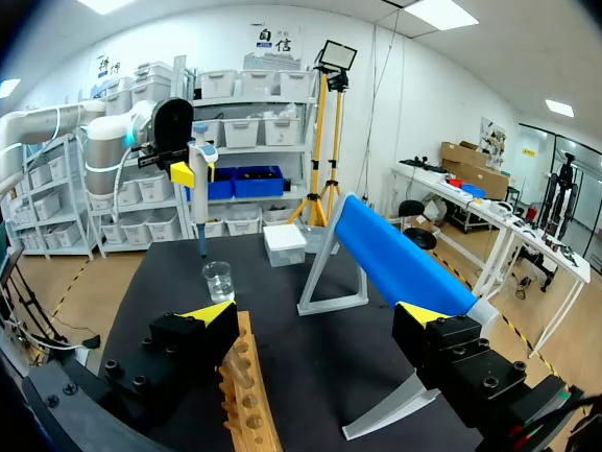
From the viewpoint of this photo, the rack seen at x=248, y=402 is 0.21m away.
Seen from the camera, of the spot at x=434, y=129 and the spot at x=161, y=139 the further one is the spot at x=434, y=129.
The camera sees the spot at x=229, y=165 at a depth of 2.20m.
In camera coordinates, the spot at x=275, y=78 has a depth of 1.58m.
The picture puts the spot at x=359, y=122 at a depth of 2.29m.
